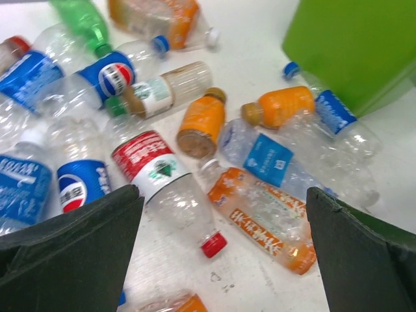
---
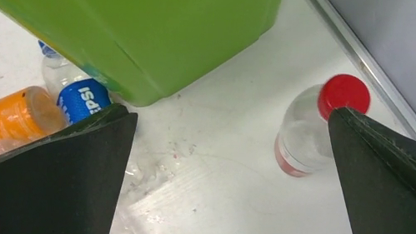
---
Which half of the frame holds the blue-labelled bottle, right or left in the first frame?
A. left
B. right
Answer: A.
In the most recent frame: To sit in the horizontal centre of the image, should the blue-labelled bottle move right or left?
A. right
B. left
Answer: A.
